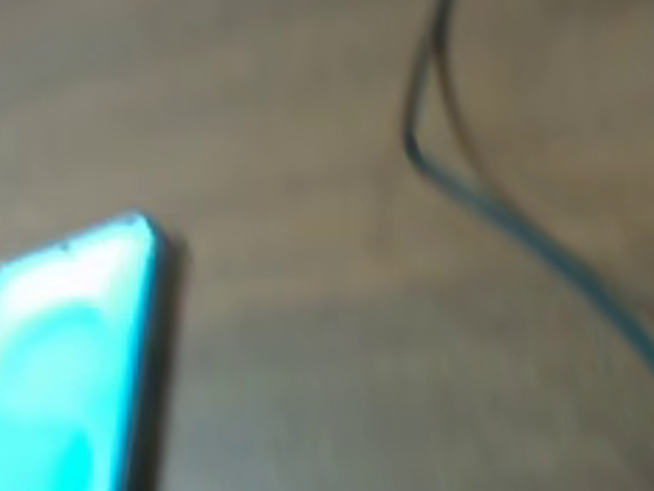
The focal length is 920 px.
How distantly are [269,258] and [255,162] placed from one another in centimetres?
4.9

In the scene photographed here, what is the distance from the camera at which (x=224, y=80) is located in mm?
365

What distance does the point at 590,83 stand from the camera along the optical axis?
0.27 meters

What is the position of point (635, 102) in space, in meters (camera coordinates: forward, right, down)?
(0.259, 0.090, -0.041)

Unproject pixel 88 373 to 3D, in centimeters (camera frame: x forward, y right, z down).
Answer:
(27.2, -6.8, 3.7)

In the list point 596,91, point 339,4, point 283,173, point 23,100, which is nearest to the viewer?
point 596,91

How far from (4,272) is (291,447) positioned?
6.18 inches

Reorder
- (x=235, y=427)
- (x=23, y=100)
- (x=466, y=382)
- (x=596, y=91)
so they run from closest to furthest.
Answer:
(x=466, y=382) → (x=235, y=427) → (x=596, y=91) → (x=23, y=100)

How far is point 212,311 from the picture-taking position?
0.915 feet

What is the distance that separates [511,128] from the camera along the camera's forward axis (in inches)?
10.80

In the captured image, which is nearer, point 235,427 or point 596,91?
point 235,427

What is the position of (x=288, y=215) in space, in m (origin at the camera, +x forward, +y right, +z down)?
(0.293, -0.011, -0.009)

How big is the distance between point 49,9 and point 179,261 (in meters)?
0.24

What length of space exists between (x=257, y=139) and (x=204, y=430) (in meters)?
0.12

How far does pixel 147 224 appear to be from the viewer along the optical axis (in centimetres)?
30.4

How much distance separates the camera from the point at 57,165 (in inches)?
14.82

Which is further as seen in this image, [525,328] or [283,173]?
[283,173]

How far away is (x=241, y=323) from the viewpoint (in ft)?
0.89

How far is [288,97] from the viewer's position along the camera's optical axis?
33.6 centimetres

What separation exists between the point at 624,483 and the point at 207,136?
8.20 inches

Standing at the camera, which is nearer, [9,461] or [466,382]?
[466,382]

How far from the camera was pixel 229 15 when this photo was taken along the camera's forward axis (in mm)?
399

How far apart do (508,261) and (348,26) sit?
14.6 centimetres
